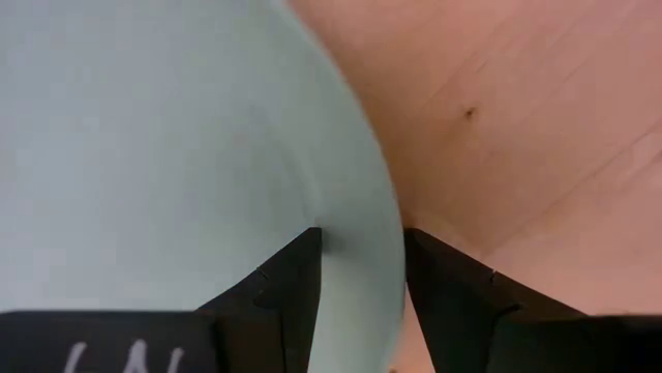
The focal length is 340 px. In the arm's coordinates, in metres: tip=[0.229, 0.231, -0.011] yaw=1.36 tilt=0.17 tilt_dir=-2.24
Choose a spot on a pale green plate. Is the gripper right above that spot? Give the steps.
Pale green plate: pixel (177, 155)
Going straight down, the gripper lands at: (364, 248)
Offset right in the image ≈ -0.061 m
Offset up in the image ≈ 0.029 m
Image right, in the arm's axes = (cos(yaw), sin(yaw)) = (cos(1.36), sin(1.36)) = (0.209, 0.978)
Image up, in the arm's axes = (-sin(yaw), cos(yaw)) = (-0.978, 0.209)
Move = offset right × image right + offset up × image up = -0.061 × (0.209, 0.978) + 0.029 × (-0.978, 0.209) = (-0.041, -0.054) m
New position = tip + move = (0.229, 0.231) + (-0.041, -0.054) = (0.188, 0.177) m
Length of the move = √((-0.041)² + (-0.054)²) = 0.068 m
Lined up (within 0.02 m)? 0.068 ≥ 0.02, so no
